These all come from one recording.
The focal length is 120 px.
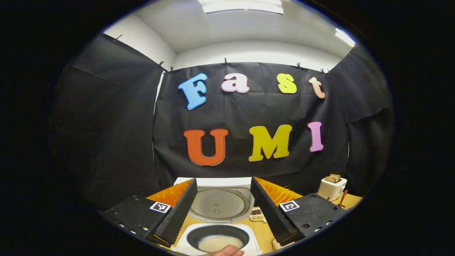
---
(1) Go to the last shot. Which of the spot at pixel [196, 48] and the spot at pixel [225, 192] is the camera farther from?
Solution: The spot at pixel [196, 48].
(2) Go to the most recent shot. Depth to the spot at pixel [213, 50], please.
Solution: About 135.2 cm.
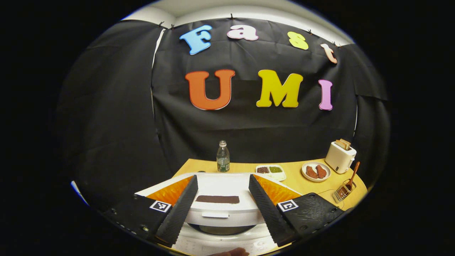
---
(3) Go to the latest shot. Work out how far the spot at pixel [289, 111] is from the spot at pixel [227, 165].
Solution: About 61.8 cm.
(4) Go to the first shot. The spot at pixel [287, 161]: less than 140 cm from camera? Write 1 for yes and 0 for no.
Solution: 1
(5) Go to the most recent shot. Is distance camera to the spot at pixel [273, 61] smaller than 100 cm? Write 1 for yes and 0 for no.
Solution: 1
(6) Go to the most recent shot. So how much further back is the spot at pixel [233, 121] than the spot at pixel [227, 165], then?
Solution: About 24.2 cm.
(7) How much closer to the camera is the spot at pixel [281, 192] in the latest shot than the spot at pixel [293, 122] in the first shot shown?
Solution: 72.6 cm.
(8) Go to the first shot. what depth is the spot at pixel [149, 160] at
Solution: About 69.7 cm.
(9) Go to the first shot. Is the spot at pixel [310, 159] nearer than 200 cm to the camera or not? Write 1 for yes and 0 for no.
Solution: 1
